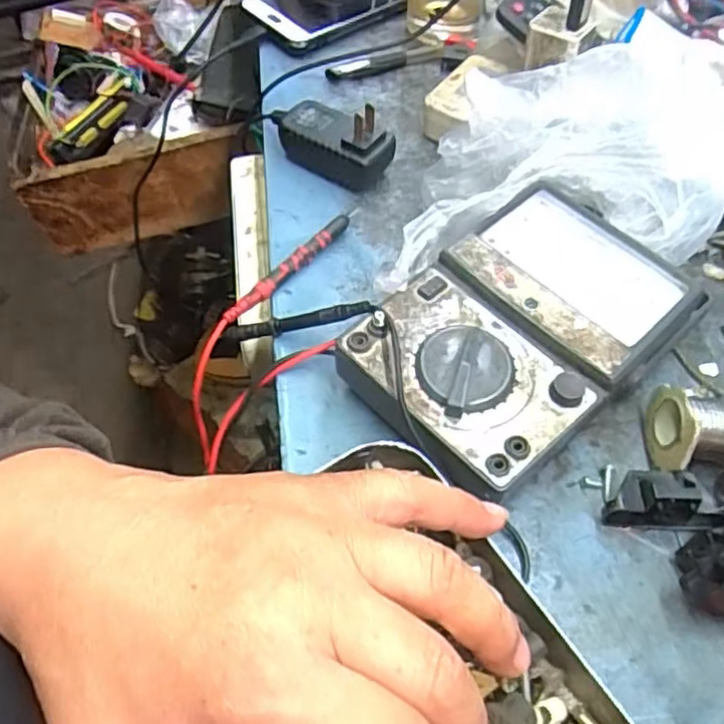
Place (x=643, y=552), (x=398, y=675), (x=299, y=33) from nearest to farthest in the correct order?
(x=398, y=675)
(x=643, y=552)
(x=299, y=33)

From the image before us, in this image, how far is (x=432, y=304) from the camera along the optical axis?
35.3 centimetres

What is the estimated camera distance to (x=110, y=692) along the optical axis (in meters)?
0.193

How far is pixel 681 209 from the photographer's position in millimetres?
353

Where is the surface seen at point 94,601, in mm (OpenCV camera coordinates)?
(-76, 68, 202)

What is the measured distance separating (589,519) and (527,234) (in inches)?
6.35

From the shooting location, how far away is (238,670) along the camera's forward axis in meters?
0.179

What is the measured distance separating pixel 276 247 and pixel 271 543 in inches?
10.34

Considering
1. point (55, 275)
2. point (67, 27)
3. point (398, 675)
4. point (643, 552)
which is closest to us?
point (398, 675)

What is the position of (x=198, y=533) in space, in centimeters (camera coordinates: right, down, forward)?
(-4.9, 5.1, 21.1)

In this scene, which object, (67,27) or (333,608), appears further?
(67,27)

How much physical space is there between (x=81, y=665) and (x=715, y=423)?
0.948 ft

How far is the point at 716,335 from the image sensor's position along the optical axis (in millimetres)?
397

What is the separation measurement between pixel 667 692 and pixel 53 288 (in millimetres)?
1585

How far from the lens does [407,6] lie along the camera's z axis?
22.52 inches

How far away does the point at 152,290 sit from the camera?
1.520 meters

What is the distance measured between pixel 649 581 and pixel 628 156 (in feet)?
0.674

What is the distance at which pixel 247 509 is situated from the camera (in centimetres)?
21.7

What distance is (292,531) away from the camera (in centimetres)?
20.7

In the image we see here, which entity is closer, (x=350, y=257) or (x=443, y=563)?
(x=443, y=563)

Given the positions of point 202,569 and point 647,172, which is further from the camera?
point 647,172

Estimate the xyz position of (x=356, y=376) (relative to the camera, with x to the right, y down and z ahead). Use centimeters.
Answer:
(-0.3, 0.7, 36.2)

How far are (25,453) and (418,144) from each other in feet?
1.141
